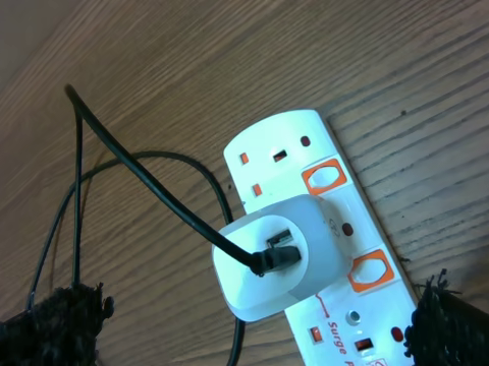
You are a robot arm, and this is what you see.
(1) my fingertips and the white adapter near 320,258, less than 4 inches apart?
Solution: Yes
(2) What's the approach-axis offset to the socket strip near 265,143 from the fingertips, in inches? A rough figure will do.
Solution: Still 5 inches.
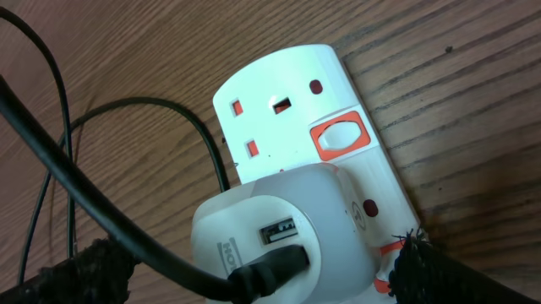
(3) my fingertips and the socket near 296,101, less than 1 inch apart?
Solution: No
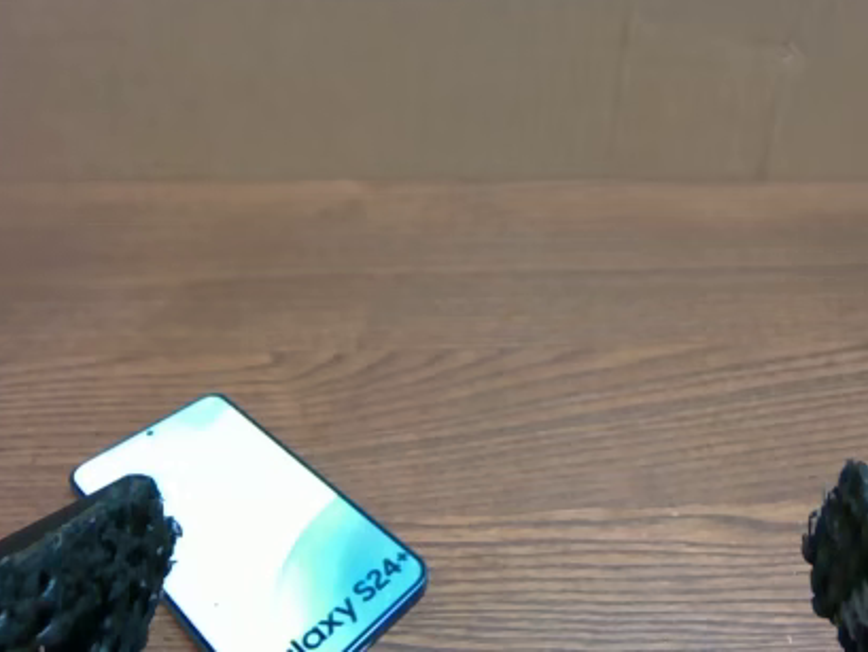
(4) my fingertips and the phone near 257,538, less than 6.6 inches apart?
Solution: No
